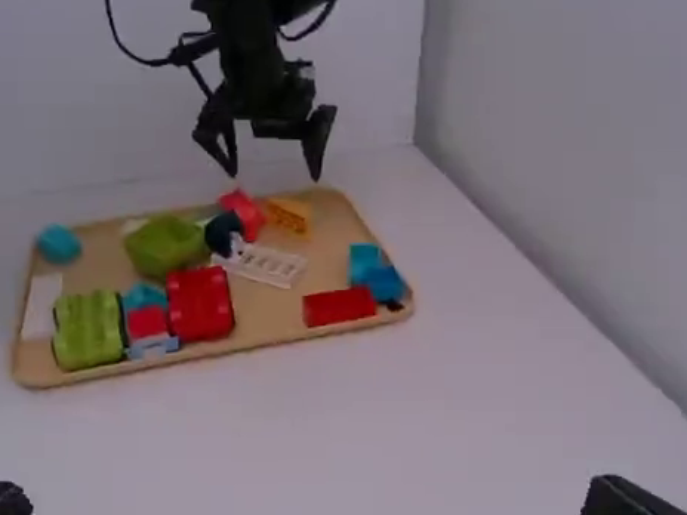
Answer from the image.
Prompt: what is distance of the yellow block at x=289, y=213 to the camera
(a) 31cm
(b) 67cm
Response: b

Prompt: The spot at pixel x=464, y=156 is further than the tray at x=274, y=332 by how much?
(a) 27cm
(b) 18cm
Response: a

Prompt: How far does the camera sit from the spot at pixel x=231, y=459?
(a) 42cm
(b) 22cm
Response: a

